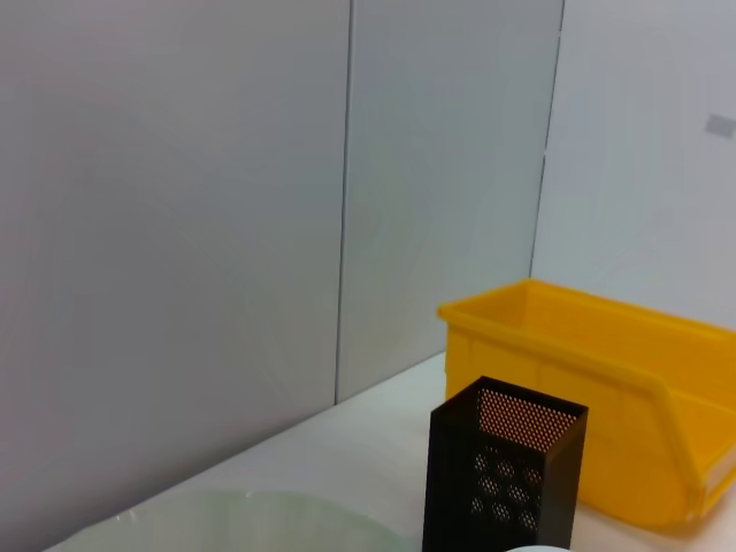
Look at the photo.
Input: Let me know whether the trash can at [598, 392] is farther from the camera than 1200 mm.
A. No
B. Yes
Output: A
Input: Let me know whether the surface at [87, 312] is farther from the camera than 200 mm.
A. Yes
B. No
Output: A
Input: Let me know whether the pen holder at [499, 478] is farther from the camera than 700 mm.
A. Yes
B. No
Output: B
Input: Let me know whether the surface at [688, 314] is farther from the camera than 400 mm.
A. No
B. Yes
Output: B
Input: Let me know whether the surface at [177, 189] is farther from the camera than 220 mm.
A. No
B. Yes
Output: B
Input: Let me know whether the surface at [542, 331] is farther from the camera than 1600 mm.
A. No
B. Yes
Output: A
